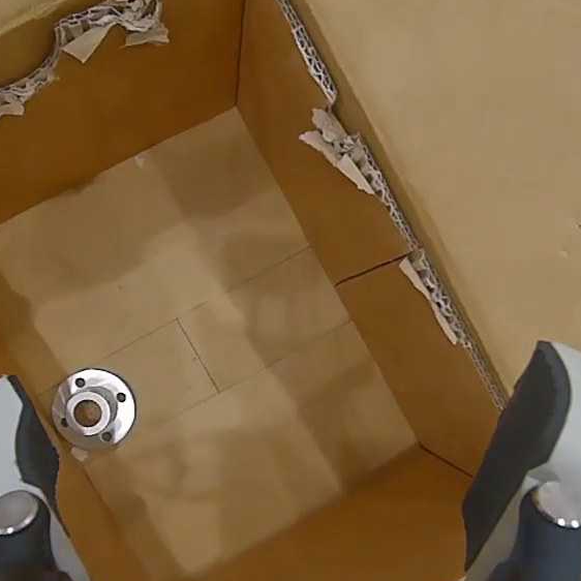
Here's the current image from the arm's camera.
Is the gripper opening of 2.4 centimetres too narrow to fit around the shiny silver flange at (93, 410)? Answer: yep
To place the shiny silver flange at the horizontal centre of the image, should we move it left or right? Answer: right
